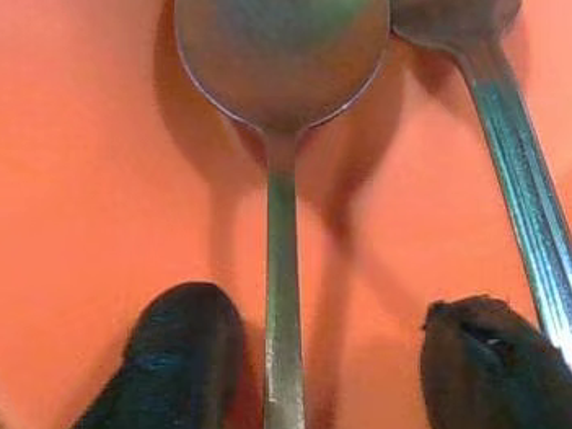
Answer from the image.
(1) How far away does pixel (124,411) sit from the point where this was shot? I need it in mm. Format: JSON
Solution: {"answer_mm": 67}
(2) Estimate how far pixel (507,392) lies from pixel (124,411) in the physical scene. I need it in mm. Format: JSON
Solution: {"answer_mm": 42}
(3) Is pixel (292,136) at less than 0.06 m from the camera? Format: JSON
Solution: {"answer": false}
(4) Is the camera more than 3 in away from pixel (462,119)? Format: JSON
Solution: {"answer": true}
